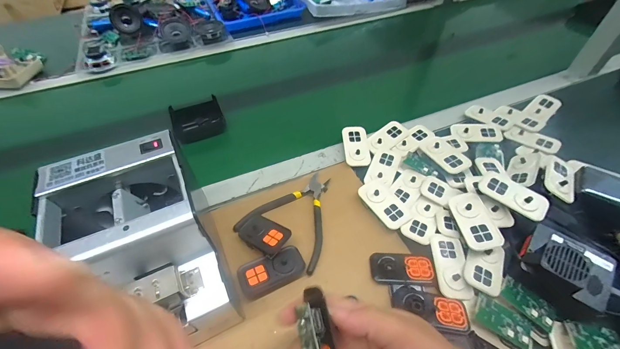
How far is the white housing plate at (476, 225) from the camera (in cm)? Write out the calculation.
Endpoints: (458, 194), (490, 249)
True size ≈ 7.8 cm
Size in pixels = √((490 - 458)² + (249 - 194)²) = 64 px
Focal length ≈ 290 px
Depth = focal length · true size / size in pixels = 290 · 7.8 / 64 = 35.3 cm
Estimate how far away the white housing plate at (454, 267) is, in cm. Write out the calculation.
Endpoints: (442, 234), (458, 299)
True size ≈ 8.0 cm
Size in pixels = √((458 - 442)² + (299 - 234)²) = 67 px
Depth = focal length · true size / size in pixels = 290 · 8.0 / 67 = 34.6 cm
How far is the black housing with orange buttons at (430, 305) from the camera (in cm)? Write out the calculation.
Endpoints: (390, 294), (469, 322)
True size ≈ 9.0 cm
Size in pixels = √((469 - 390)² + (322 - 294)²) = 84 px
Depth = focal length · true size / size in pixels = 290 · 9.0 / 84 = 31.1 cm
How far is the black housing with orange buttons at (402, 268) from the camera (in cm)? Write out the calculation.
Endpoints: (369, 268), (434, 270)
True size ≈ 7.9 cm
Size in pixels = √((434 - 369)² + (270 - 268)²) = 65 px
Depth = focal length · true size / size in pixels = 290 · 7.9 / 65 = 35.2 cm
